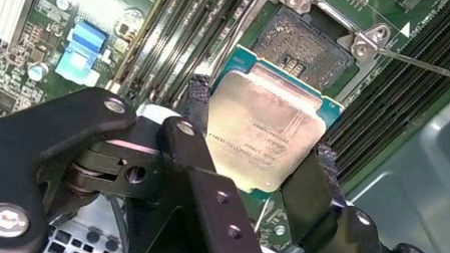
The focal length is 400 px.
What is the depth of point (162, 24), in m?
0.212
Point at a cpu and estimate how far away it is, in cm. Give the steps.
Pixel: (272, 145)
Endpoints: (209, 98), (306, 155)
Size in pixels = sqrt((306 - 209)^2 + (155 - 98)^2) = 113 px
Physical size ≈ 4.2 cm
Depth = focal length * physical size / size in pixels = 400 * 4.2 / 113 = 14.9 cm
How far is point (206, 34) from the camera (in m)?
0.214
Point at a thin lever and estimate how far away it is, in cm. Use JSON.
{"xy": [427, 65], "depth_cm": 21.9}
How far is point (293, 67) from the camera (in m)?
0.223
